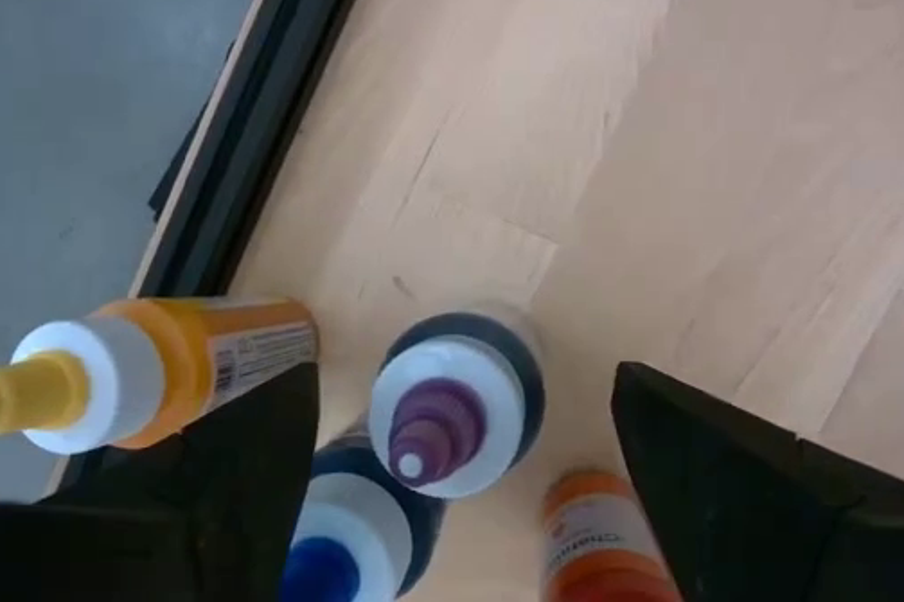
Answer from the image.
Right now, the red-capped food coloring bottle at [604, 568] is 0.055 m from the gripper tips.
